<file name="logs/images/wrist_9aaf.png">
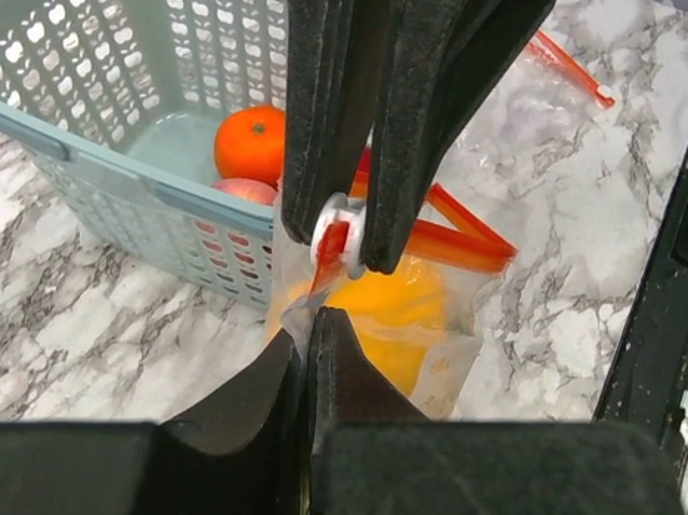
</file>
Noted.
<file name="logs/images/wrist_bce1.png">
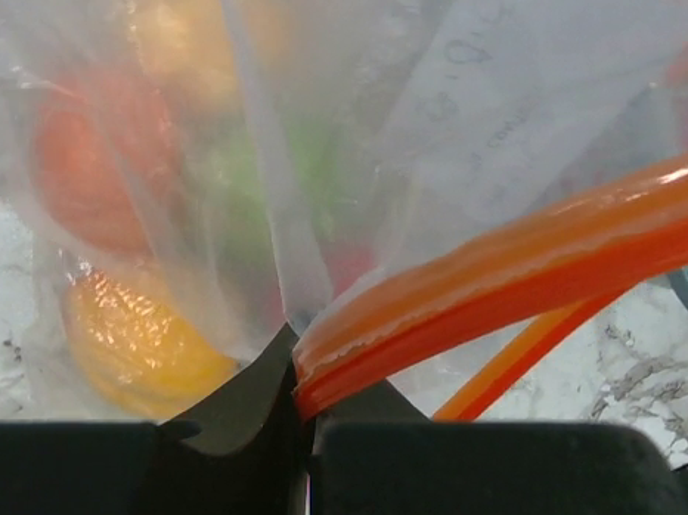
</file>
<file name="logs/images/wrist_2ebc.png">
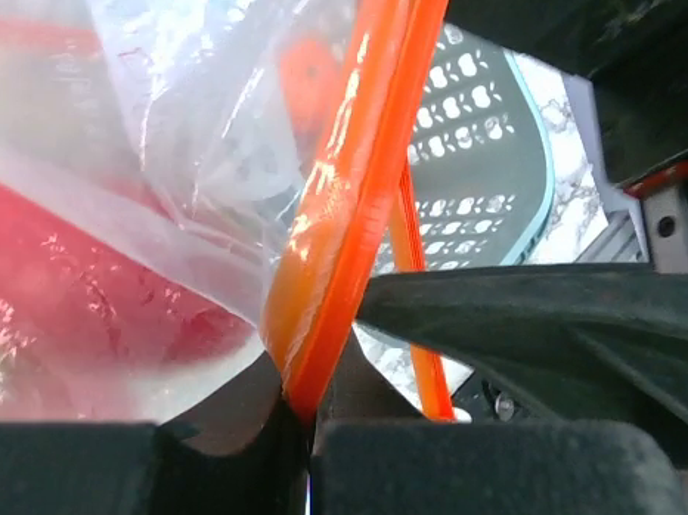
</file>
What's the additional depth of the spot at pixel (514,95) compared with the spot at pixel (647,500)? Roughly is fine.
Approximately 331 mm
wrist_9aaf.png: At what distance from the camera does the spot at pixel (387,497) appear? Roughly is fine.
Approximately 31 mm
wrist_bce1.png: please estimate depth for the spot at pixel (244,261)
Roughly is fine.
Approximately 313 mm
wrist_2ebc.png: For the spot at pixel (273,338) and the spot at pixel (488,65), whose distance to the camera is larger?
The spot at pixel (488,65)
